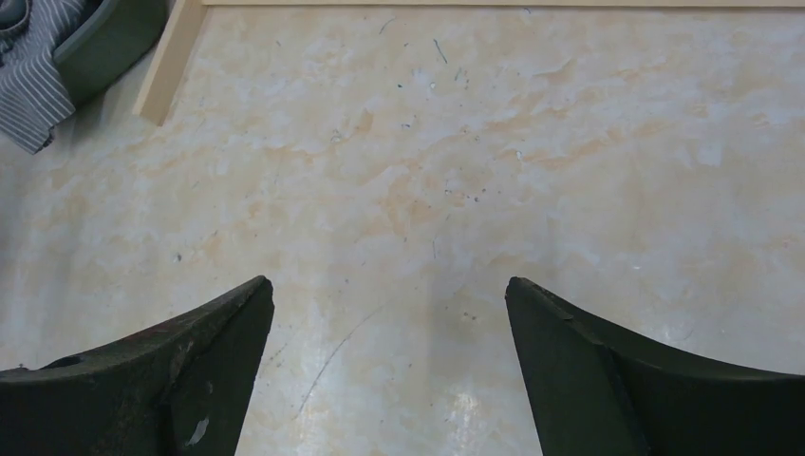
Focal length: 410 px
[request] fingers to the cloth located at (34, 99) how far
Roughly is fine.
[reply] roughly 17 in
